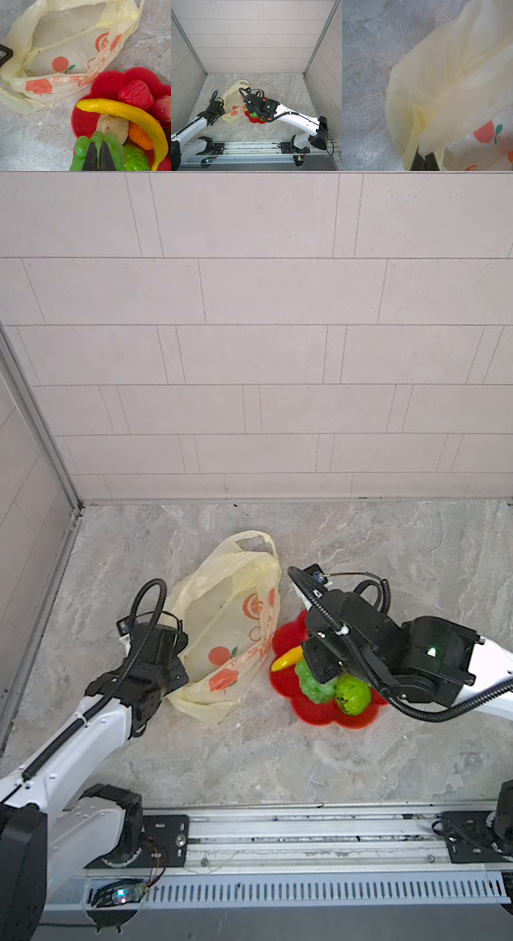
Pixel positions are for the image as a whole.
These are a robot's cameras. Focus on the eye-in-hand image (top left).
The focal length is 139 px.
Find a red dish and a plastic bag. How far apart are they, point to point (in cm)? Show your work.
Red dish: at (109, 84), depth ≈ 32.6 cm
Plastic bag: at (70, 33), depth ≈ 41.1 cm
Difference across the image ≈ 17.0 cm
Depth difference = 41.1 - 32.6 = 8.5 cm
Straight-line distance = √(difference across the image² + depth difference²) = √(17.0² + 8.5²) = 19.0 cm
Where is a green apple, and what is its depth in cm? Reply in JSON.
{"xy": [137, 165], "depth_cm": 24.8}
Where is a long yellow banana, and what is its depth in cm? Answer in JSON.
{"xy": [128, 114], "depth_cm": 25.6}
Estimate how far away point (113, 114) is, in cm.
26.6
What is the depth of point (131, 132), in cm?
28.8
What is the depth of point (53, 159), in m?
0.31
